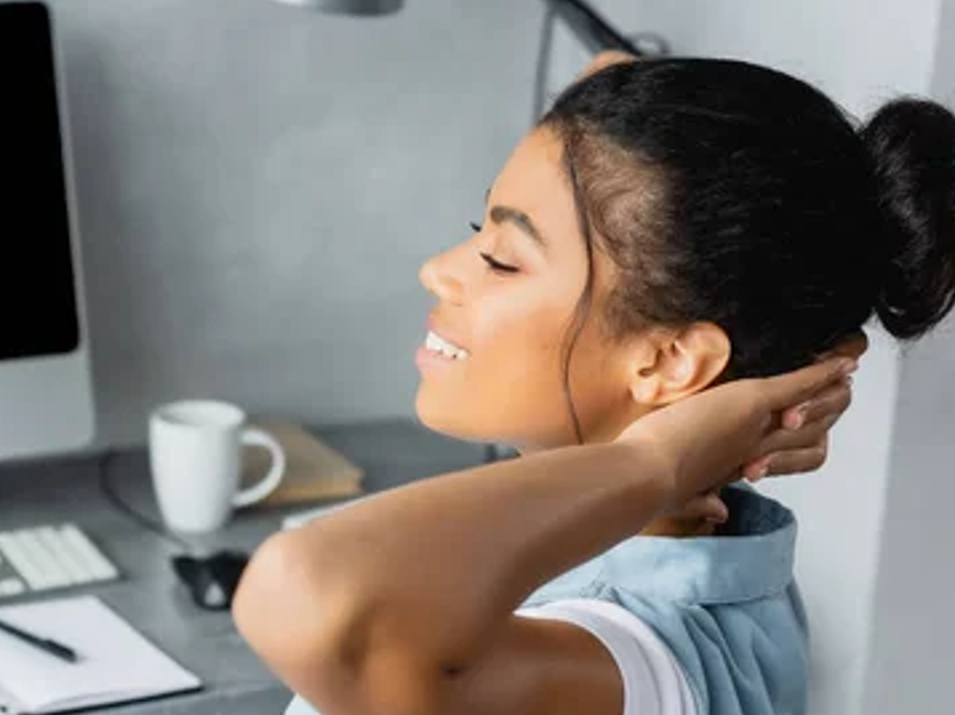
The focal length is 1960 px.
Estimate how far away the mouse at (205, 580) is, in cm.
166.9
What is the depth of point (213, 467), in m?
1.812
